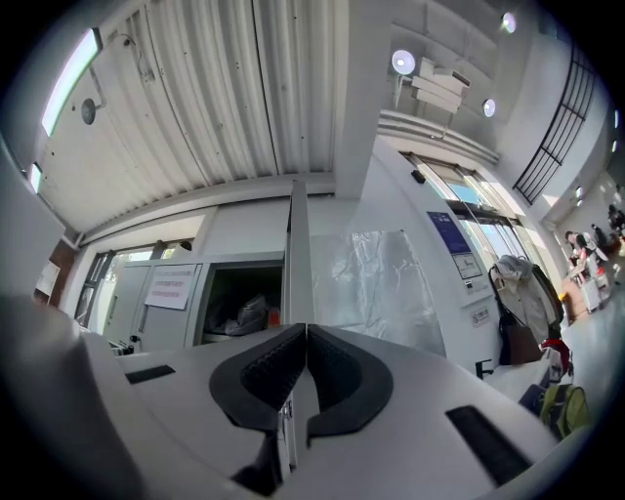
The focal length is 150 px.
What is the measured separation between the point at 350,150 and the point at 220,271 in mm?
1053

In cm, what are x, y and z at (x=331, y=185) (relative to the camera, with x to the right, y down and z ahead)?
(19.4, -56.9, 119.1)

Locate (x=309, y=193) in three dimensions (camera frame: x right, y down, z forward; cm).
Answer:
(0.2, -52.0, 127.9)

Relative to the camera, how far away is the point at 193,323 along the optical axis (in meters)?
0.321

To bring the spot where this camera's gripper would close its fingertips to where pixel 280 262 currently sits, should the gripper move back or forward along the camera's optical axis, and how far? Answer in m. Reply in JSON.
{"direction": "forward", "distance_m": 0.323}

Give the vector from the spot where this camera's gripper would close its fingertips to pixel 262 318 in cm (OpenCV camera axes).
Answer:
(-13.6, 15.3, 31.2)

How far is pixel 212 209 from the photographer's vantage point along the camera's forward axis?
123.3 centimetres

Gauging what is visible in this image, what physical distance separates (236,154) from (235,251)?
0.855 meters

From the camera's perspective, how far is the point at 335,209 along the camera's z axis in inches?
46.23

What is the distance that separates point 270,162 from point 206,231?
817 mm

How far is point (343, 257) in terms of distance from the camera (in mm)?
506

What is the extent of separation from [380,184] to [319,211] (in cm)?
79.6

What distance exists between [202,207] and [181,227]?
366mm

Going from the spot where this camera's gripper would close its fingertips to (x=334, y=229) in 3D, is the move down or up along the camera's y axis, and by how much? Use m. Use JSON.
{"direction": "up", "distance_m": 0.217}

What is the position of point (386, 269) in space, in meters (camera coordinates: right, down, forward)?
(0.268, 0.061, 0.475)

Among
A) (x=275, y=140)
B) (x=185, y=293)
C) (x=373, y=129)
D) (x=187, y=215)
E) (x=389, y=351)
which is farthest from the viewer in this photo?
(x=187, y=215)

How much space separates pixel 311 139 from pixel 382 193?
81.9 cm

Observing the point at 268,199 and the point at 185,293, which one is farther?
the point at 268,199

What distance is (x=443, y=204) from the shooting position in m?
1.233

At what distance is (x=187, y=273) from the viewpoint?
402 millimetres

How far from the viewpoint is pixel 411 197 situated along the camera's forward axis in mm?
1266

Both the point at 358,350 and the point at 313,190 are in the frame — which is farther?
the point at 313,190

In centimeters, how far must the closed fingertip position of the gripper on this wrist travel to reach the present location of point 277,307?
39.9

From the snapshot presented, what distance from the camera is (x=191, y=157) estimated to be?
986mm

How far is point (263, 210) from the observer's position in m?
1.205

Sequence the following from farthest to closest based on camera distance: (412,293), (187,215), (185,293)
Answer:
(187,215) → (412,293) → (185,293)

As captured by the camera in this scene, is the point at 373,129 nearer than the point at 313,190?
Yes
